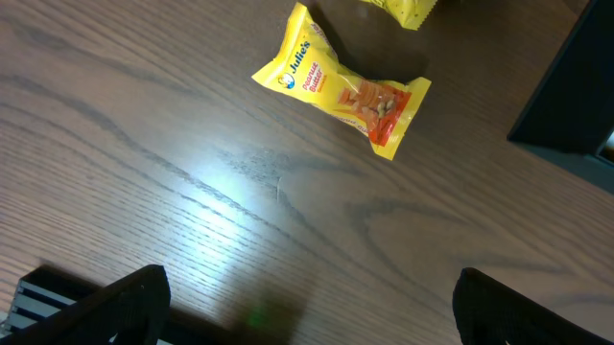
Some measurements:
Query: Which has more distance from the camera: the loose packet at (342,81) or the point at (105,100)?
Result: the point at (105,100)
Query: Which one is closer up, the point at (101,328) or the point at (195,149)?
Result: the point at (101,328)
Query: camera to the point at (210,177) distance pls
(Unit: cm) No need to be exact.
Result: approx. 26cm
